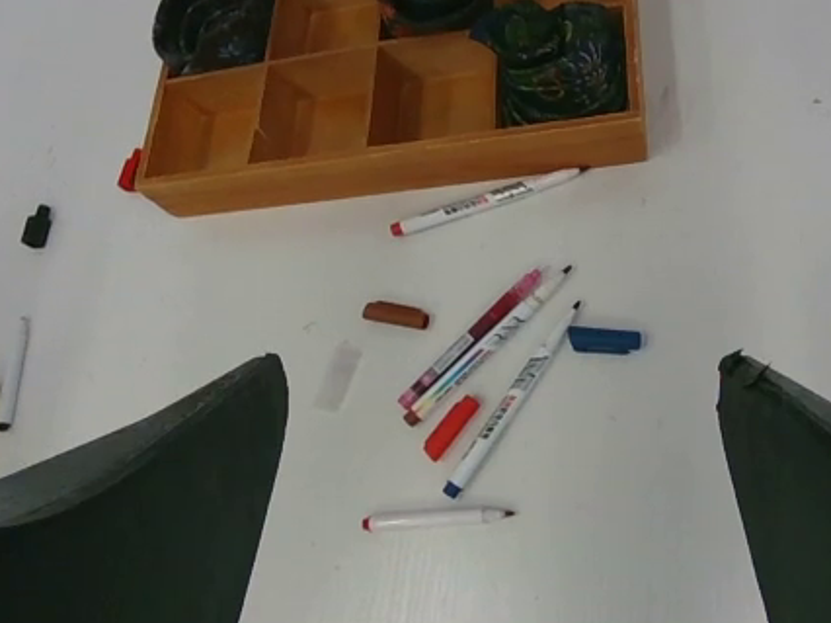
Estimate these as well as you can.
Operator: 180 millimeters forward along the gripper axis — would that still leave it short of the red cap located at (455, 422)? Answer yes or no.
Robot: no
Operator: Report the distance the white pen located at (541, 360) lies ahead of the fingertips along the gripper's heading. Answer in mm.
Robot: about 161 millimeters
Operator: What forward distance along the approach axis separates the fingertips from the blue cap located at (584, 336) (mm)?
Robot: about 169 millimeters
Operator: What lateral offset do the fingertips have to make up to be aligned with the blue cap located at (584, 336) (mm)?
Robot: right: 45 millimeters
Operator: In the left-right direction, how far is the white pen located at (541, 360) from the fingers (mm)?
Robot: right: 21 millimeters
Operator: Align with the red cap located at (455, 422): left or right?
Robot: left
